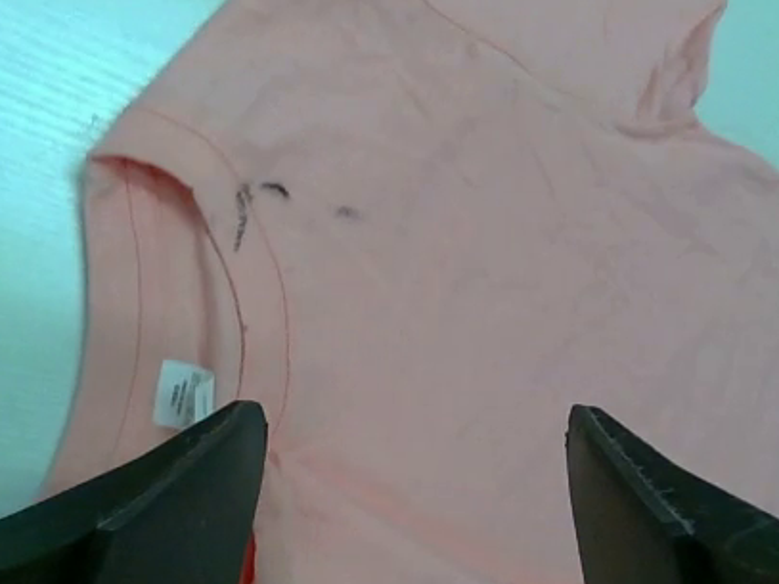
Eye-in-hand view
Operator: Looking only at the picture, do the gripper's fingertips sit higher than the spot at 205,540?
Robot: yes
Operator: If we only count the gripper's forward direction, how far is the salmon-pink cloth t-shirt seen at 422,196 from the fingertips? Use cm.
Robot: 18.2 cm
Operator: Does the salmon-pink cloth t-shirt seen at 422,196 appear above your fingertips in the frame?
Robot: yes
